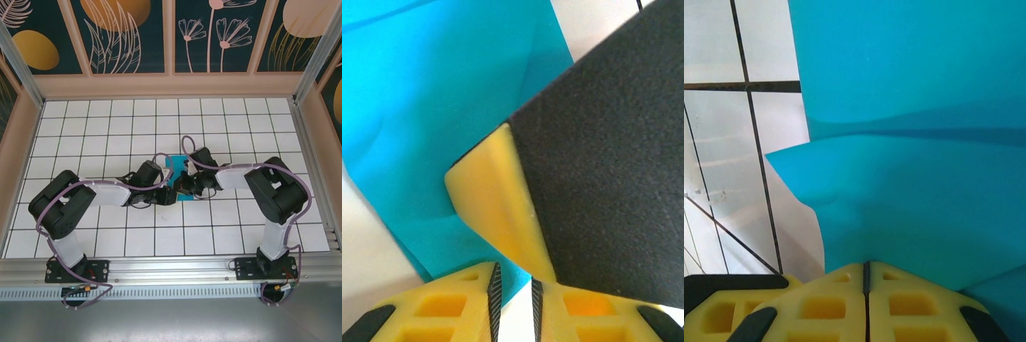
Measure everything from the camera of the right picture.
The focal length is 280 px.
Right now, the teal paper sheet @ (x=939, y=200) is 42 mm from the gripper tips.
